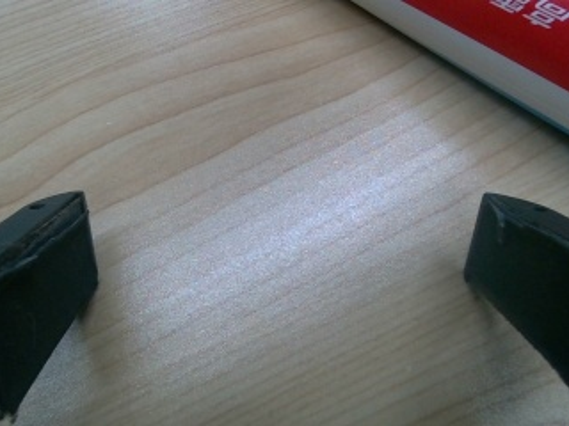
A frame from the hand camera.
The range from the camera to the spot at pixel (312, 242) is 10.5 centimetres.
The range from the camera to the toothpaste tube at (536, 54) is 10.8 centimetres.
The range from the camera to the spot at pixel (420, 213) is 11.1 centimetres.
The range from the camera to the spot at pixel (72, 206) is 7.6 centimetres.
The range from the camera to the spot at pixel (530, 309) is 7.4 centimetres.
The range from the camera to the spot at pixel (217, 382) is 9.0 centimetres.
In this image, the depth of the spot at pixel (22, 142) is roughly 10.8 centimetres.
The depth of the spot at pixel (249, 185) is 11.0 centimetres.
